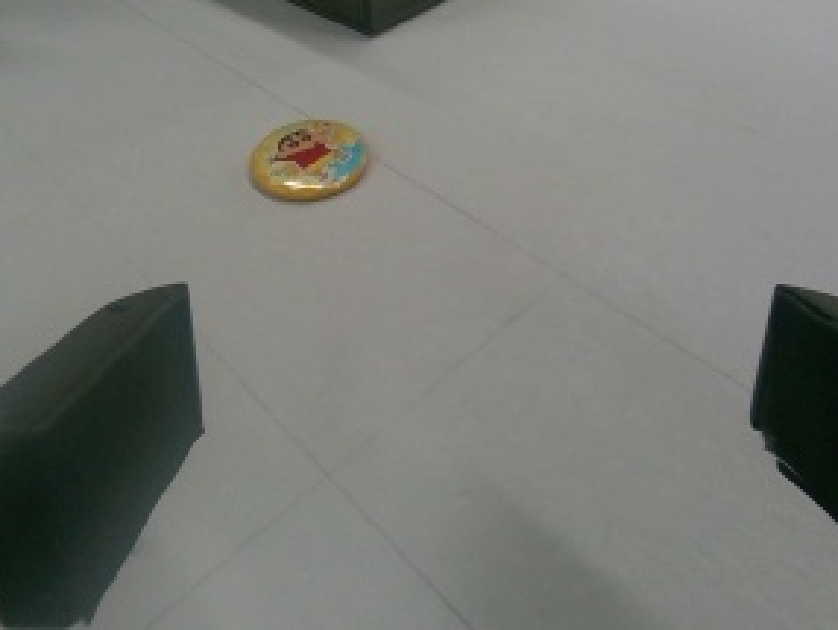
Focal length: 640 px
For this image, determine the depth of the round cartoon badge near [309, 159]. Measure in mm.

Roughly 231 millimeters.

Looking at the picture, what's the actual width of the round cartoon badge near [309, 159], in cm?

My estimate is 4.3 centimeters.

